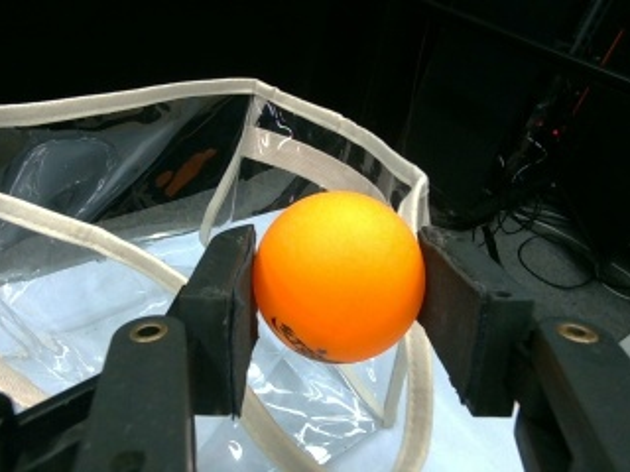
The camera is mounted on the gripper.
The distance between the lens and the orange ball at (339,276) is 7.3 cm.
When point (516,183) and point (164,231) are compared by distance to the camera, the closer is point (164,231).
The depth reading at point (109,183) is 28.1 cm.
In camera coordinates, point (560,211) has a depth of 180.3 cm.
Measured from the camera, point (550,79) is 159.1 cm away.
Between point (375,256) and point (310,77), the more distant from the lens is point (310,77).
